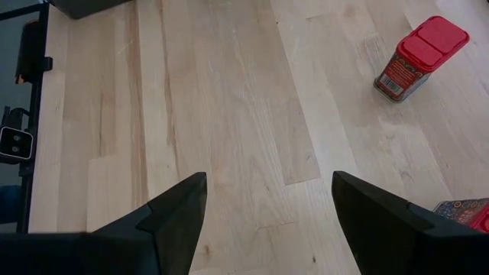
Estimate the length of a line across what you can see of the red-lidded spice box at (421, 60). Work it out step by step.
Physical size ≈ 4.6 cm
Edge pixels: (403, 40), (432, 72)
Apparent size = √((432 - 403)² + (72 - 40)²) = 43 px
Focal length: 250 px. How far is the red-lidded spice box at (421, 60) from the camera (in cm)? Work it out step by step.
Depth = focal length · physical size / apparent size = 250 · 4.6 / 43 = 26.7 cm
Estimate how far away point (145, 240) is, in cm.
5.5
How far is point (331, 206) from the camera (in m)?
0.304
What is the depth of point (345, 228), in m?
0.093
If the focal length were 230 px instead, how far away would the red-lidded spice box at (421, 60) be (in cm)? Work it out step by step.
Depth = focal length · physical size / apparent size = 230 · 4.6 / 43 = 24.6 cm
